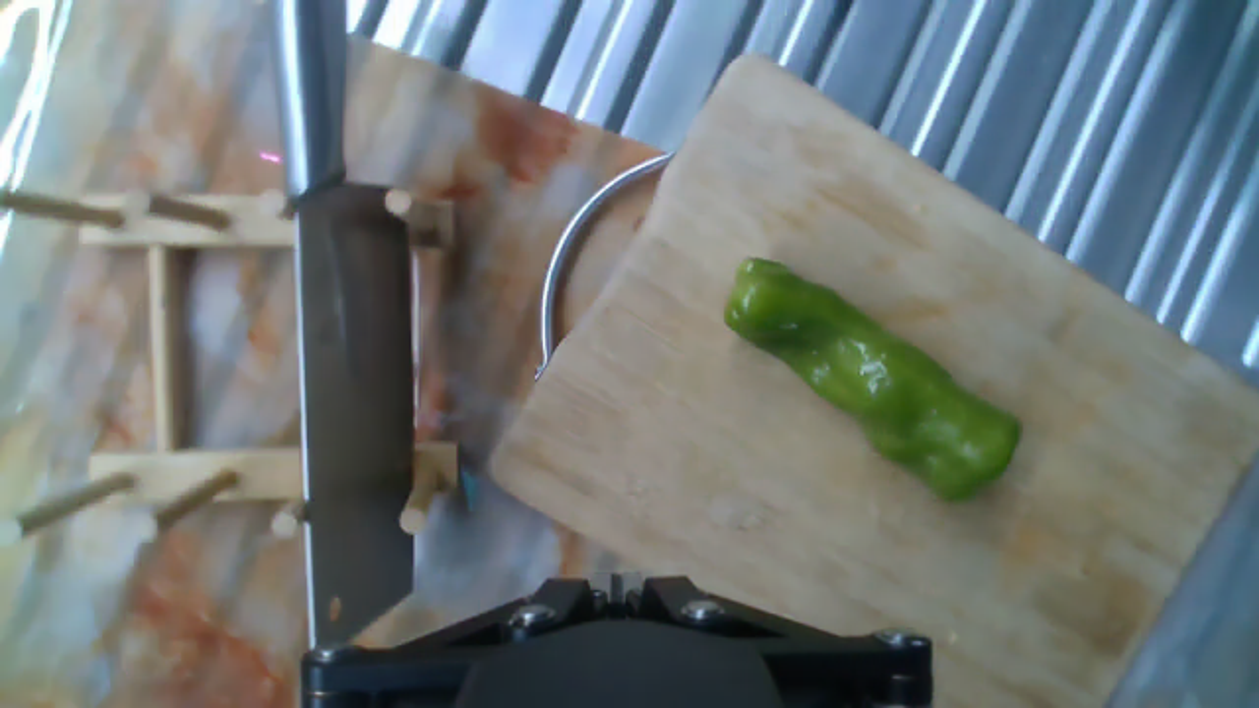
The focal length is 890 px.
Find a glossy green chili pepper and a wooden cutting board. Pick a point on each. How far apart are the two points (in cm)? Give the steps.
Glossy green chili pepper: at (933, 425), depth ≈ 38.9 cm
Wooden cutting board: at (675, 449), depth ≈ 41.8 cm
Difference in the image plane ≈ 11.2 cm
Depth difference = 41.8 - 38.9 = 2.9 cm
Total distance = √(difference in the image plane² + depth difference²) = √(11.2² + 2.9²) = 11.6 cm
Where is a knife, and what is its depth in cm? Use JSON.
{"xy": [351, 256], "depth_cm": 34.8}
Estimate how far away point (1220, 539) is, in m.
0.477
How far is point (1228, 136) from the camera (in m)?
0.463
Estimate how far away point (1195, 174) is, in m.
0.462
